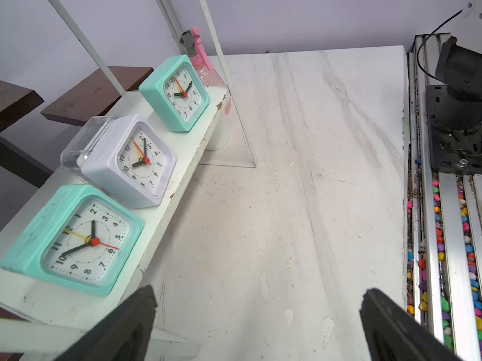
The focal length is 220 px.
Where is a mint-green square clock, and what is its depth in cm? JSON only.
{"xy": [172, 89], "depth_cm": 24.2}
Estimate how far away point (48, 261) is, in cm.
14.0
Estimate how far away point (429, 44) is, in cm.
53.0
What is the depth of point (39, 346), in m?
0.118
